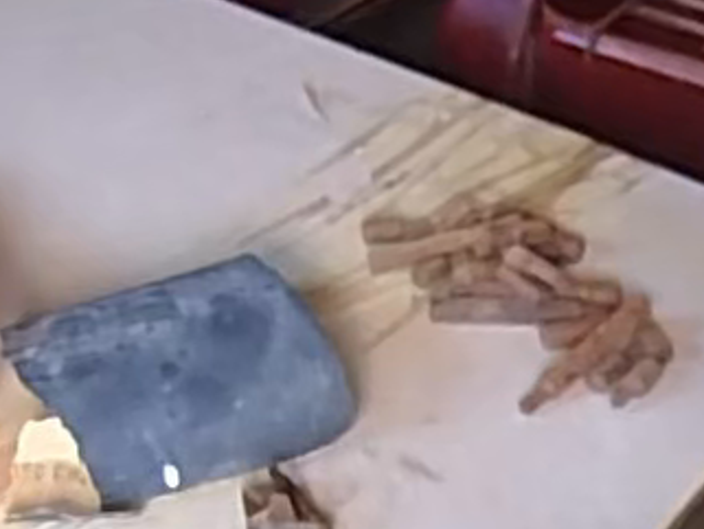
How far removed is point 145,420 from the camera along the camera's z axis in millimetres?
531

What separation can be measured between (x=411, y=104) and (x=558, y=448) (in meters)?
0.253

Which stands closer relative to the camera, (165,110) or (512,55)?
(165,110)

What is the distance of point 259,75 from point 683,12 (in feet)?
1.744

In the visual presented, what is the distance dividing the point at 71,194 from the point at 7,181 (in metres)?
0.032

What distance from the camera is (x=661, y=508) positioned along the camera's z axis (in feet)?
1.827

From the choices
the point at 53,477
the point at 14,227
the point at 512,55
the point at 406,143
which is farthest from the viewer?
the point at 512,55

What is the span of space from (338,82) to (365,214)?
0.393 feet

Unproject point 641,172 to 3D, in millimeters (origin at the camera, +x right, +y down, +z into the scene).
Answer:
(137, -44, 726)

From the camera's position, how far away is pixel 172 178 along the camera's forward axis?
70.6cm

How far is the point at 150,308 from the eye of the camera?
57.3 centimetres

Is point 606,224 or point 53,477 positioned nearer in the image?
point 53,477

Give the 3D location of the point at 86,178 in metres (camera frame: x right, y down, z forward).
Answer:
(-0.127, -0.041, 0.706)

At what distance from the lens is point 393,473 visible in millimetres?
560

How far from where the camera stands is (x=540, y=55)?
1.214m

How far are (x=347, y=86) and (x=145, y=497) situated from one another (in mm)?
317

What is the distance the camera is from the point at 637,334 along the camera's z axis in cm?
61.8

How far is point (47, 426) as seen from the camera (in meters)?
0.544

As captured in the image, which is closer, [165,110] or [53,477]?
[53,477]

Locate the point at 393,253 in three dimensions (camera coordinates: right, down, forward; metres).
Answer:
(0.018, -0.005, 0.658)

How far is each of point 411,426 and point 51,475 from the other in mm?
139

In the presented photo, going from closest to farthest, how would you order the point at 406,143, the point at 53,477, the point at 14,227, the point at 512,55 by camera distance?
the point at 53,477, the point at 14,227, the point at 406,143, the point at 512,55

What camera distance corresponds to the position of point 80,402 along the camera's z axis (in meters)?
0.531
